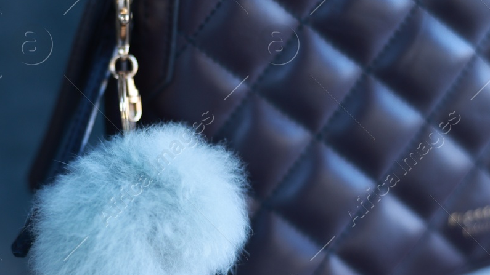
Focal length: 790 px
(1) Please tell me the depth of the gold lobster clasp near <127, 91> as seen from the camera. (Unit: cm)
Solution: Around 30.8 centimetres
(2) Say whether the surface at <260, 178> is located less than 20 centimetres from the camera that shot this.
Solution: No
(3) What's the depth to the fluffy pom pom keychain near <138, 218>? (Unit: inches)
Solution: Around 11.3 inches
